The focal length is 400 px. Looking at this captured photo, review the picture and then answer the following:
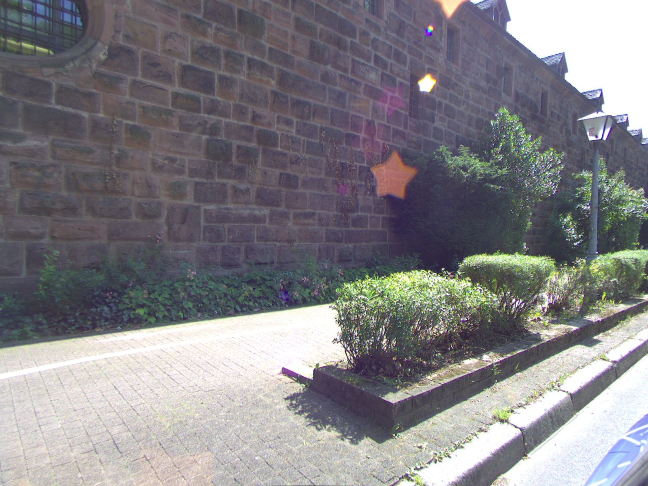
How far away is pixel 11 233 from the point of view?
18.2 feet

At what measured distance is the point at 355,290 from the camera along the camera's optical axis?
8.31 metres

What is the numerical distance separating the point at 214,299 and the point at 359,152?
18.9ft

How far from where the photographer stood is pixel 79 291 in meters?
5.46

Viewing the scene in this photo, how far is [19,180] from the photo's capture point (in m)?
5.58

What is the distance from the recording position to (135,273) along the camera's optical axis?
5.91 meters

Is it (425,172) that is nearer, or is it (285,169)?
(285,169)

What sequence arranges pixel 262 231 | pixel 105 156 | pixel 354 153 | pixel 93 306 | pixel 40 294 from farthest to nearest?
pixel 354 153 → pixel 262 231 → pixel 105 156 → pixel 93 306 → pixel 40 294

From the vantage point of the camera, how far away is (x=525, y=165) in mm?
12170

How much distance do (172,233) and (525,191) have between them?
10770 millimetres

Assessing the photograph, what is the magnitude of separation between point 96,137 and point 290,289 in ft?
13.0

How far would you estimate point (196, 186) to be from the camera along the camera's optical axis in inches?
291

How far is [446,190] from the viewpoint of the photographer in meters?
10.9

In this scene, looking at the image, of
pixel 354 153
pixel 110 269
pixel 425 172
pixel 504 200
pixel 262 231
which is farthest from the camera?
pixel 504 200

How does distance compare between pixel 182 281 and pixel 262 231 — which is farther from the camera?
pixel 262 231

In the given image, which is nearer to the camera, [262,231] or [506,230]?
[262,231]

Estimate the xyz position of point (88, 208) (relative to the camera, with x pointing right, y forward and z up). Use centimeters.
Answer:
(-372, 623, 52)

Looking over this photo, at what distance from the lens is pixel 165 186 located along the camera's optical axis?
23.0ft

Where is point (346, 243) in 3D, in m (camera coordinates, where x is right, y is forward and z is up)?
(0.58, 10.23, -0.01)

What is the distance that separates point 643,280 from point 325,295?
654cm

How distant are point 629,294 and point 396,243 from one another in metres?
5.35

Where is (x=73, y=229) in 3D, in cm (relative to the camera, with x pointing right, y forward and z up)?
(-385, 604, 19)

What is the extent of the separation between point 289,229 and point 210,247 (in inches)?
77.2
